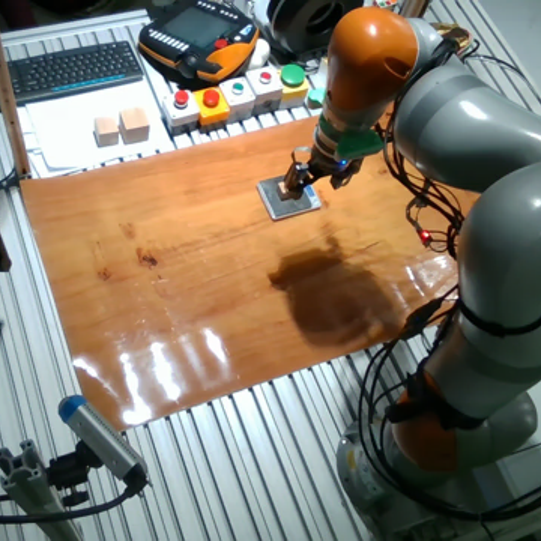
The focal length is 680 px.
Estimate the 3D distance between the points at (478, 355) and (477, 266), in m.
0.166
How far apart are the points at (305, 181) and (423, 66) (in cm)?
32.7
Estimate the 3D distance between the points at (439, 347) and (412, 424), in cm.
11.5
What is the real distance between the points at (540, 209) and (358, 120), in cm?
42.8
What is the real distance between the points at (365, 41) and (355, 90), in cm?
7.9
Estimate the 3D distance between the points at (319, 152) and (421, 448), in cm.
52.9
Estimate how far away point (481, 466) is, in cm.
96.0
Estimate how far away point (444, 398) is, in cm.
91.6
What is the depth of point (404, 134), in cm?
88.6
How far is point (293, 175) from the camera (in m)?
1.245
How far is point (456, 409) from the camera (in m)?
0.906
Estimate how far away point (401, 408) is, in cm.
97.5
